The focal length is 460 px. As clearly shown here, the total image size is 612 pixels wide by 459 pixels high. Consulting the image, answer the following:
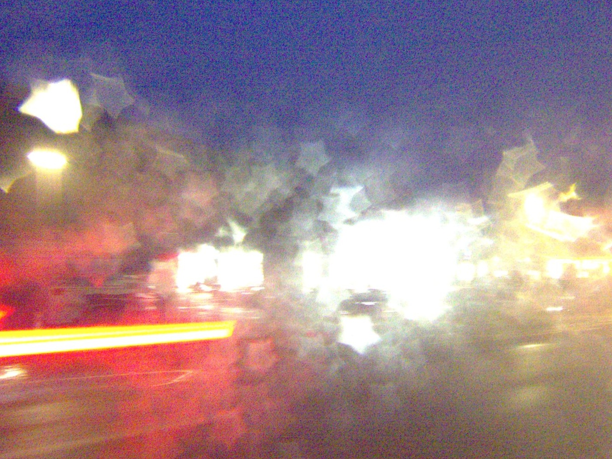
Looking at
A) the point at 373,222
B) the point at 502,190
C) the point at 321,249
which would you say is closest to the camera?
the point at 373,222

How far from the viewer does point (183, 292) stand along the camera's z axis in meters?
2.86

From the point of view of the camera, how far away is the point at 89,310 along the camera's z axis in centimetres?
249

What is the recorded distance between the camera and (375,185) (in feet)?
28.3

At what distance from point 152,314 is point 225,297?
461mm

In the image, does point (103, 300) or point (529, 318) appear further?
point (529, 318)

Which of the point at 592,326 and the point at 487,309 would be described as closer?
the point at 592,326

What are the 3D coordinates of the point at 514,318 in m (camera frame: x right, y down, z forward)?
(3.97, 1.63, 8.62)

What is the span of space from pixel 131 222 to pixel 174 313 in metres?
0.62

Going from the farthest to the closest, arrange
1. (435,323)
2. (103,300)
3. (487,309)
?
1. (487,309)
2. (435,323)
3. (103,300)

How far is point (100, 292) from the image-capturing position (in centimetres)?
260

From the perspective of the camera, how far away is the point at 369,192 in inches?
349

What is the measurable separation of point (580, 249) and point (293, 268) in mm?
32634

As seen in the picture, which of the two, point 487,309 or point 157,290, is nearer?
point 157,290

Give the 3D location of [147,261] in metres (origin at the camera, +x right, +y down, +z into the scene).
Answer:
(-0.98, 0.19, 2.81)

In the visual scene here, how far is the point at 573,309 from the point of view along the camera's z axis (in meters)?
10.6

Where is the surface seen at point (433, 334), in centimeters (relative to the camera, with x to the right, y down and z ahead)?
(208, 165, 740)

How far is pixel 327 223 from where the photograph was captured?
107ft

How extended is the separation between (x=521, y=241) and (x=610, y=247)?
1756cm

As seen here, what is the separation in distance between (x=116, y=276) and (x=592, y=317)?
9851 mm

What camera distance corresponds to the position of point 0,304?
2788 millimetres

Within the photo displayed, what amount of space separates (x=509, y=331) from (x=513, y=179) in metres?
42.9

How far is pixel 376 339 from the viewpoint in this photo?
22.8 ft
